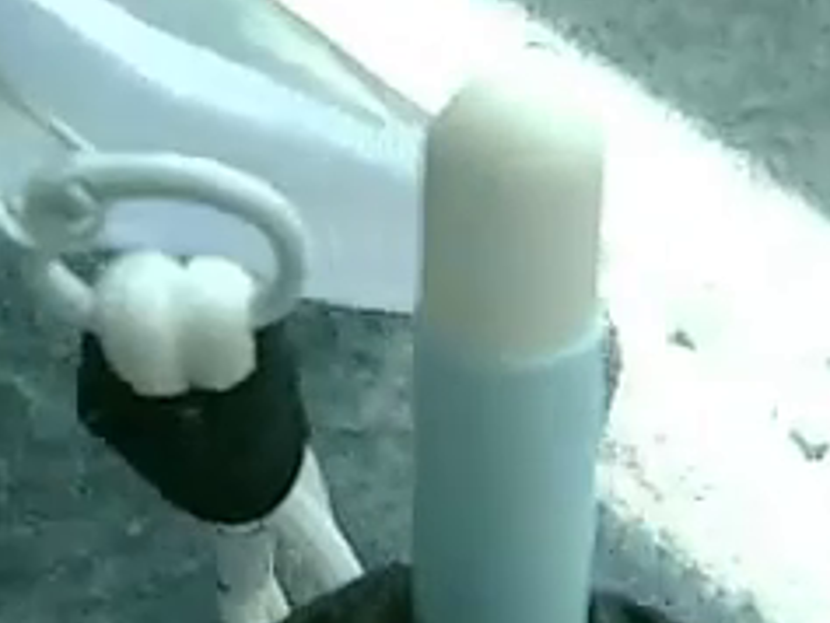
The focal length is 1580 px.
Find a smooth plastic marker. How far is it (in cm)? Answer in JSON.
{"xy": [509, 334], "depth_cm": 10.8}
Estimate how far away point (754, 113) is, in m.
0.336
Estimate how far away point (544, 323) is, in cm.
10.8
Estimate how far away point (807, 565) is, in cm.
29.4
